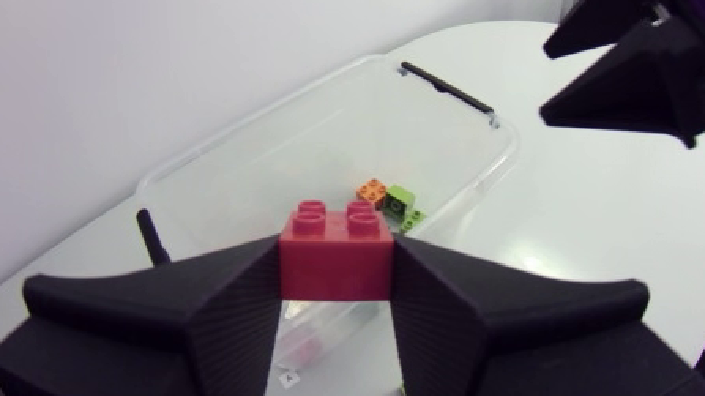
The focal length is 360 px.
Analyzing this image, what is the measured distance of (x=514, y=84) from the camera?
0.58 meters

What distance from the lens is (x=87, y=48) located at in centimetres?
33.7

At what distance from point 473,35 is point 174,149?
65.7 centimetres

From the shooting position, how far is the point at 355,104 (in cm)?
36.8

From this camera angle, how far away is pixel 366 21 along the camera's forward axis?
2.016 ft

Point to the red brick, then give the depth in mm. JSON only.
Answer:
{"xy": [338, 245], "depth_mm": 102}

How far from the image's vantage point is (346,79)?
1.128ft

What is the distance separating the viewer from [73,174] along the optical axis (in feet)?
1.38

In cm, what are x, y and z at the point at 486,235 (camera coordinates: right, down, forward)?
(16.1, 4.9, 41.1)

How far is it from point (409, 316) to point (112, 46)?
481mm

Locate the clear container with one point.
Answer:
[317,111]

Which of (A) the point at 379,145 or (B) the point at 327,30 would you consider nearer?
(A) the point at 379,145

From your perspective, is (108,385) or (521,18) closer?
(108,385)

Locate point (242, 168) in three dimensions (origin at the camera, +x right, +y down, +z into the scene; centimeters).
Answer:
(-10.3, -2.7, 32.2)

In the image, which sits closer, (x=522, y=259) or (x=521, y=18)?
(x=522, y=259)

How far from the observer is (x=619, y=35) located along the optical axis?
0.17 metres

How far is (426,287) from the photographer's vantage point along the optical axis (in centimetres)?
7.3

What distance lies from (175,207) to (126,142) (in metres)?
0.26

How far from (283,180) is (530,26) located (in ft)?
2.44
